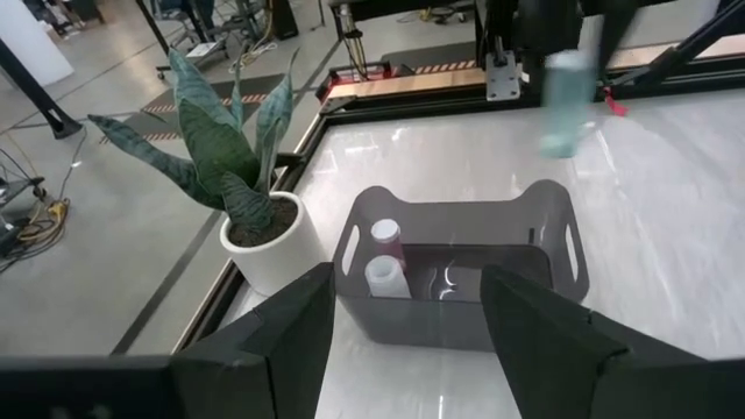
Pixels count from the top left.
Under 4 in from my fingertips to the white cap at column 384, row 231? No
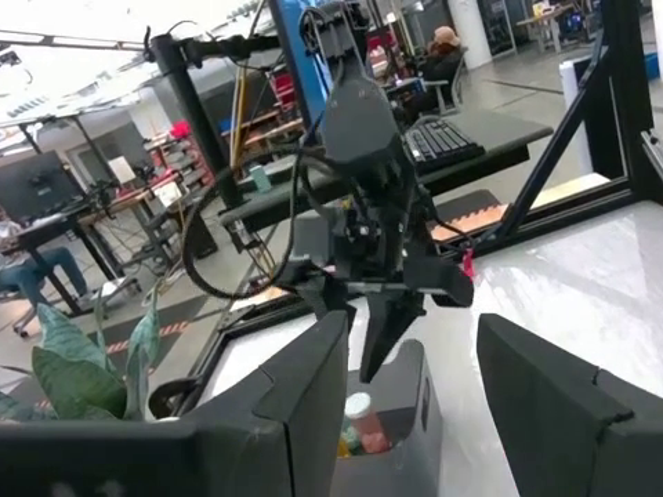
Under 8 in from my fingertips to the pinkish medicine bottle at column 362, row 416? No
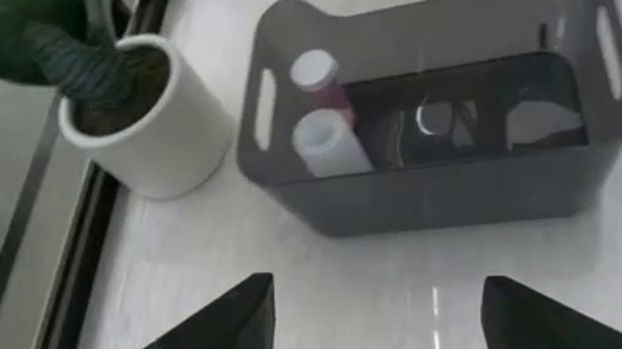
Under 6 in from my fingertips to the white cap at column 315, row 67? No
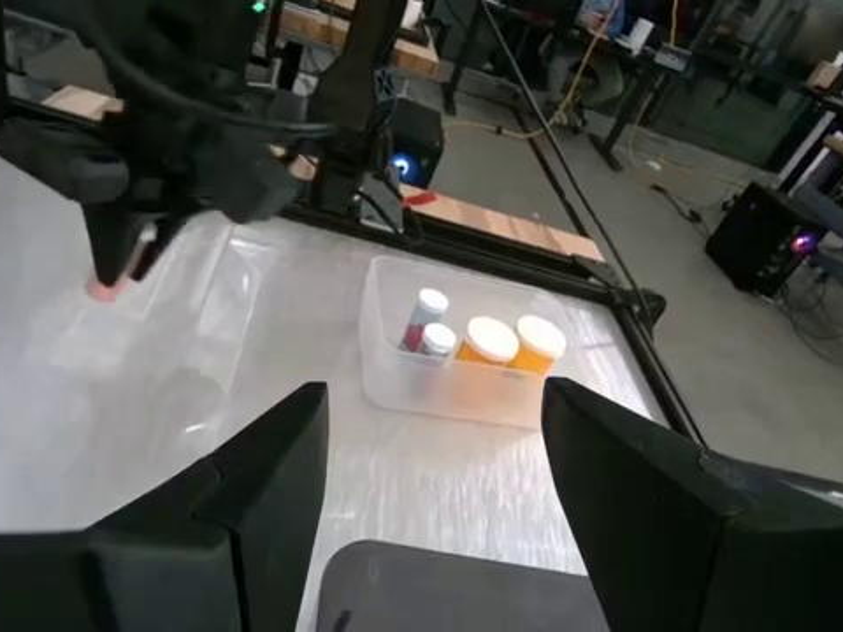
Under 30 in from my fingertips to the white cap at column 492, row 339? Yes
